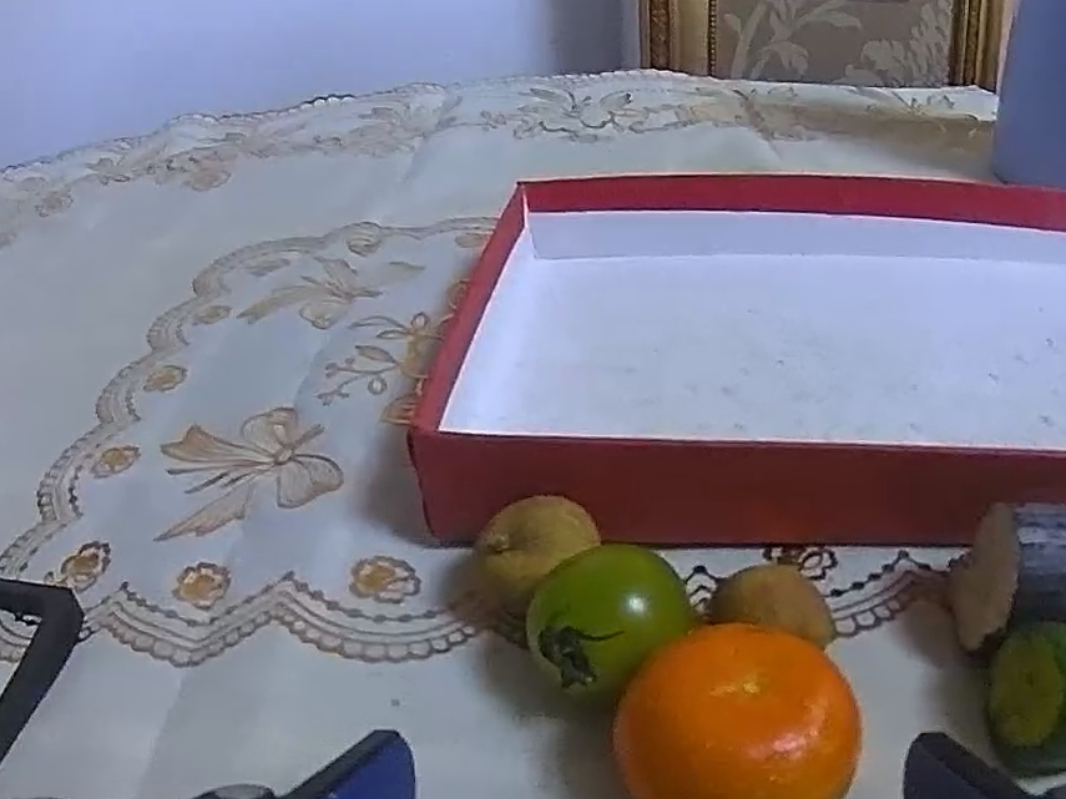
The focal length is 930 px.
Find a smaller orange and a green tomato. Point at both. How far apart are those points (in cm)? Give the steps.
Smaller orange: at (737, 723), depth ≈ 15.9 cm
Green tomato: at (612, 605), depth ≈ 18.6 cm
Difference across the image ≈ 2.9 cm
Depth difference = 18.6 - 15.9 = 2.7 cm
Total distance = sqrt(difference across the image^2 + depth difference^2) = sqrt(2.9^2 + 2.7^2) = 4.0 cm
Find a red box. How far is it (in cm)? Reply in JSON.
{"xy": [702, 358], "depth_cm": 31.2}
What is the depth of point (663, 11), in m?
0.833
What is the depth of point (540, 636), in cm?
18.9
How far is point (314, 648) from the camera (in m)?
0.210
